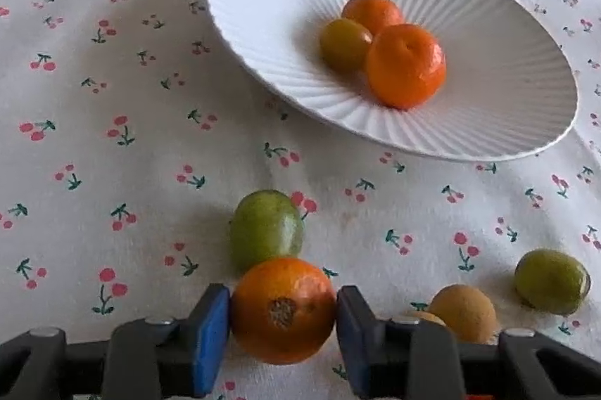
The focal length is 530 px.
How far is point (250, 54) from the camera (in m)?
0.227
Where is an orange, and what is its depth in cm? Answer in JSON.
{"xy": [283, 309], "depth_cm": 13.8}
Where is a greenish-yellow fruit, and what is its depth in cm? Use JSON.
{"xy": [345, 45], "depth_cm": 26.7}
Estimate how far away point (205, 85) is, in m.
0.257
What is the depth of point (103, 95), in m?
0.245
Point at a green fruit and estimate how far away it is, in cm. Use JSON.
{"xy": [266, 230], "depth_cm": 18.5}
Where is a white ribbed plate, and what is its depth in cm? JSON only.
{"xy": [502, 67], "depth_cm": 29.2}
